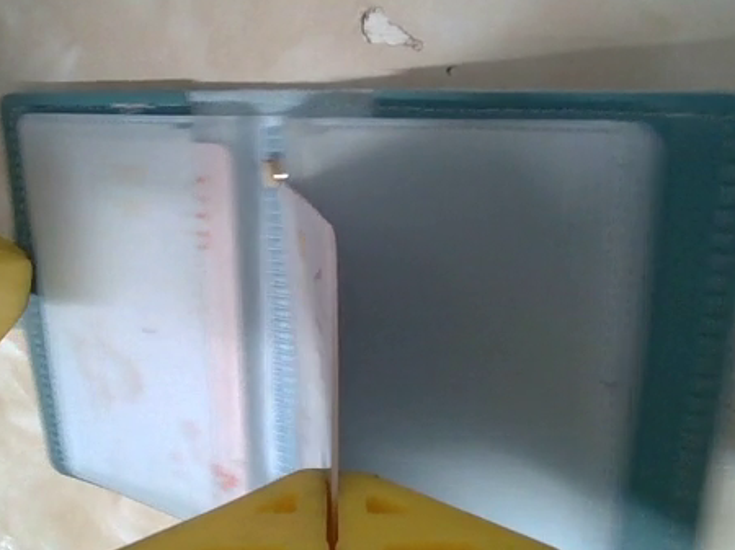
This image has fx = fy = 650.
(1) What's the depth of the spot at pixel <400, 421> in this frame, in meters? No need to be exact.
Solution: Approximately 0.13 meters.
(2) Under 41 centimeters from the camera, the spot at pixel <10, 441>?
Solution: Yes
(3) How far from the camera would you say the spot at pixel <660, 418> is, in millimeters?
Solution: I'd estimate 110 millimeters.
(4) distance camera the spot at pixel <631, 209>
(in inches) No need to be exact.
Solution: Estimated at 4 inches.
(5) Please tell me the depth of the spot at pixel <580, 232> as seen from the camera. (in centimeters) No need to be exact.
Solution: I'd estimate 11 centimeters.
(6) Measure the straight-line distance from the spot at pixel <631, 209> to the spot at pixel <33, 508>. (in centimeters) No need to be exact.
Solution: Looks like 19 centimeters.
